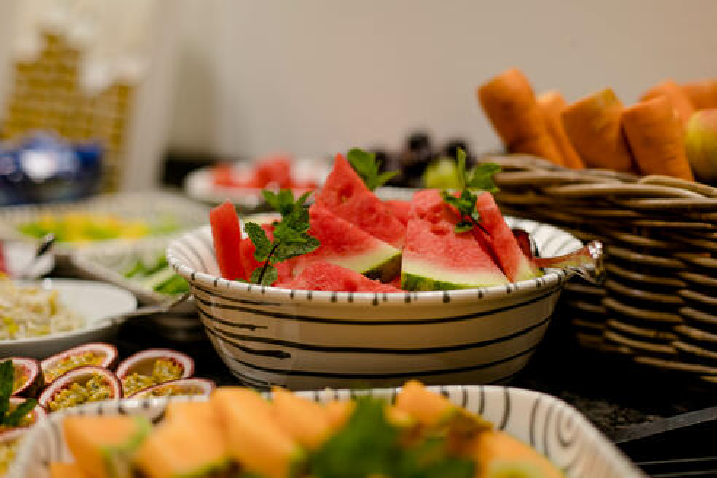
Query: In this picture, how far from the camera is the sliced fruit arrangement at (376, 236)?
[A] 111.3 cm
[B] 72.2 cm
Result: B
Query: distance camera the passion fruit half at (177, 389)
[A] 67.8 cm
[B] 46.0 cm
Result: A
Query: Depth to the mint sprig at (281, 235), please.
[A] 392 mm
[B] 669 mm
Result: B
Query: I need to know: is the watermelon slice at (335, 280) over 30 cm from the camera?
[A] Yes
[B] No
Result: A
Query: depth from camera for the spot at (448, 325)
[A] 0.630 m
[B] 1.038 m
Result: A
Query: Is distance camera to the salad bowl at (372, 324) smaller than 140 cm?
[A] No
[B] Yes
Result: B
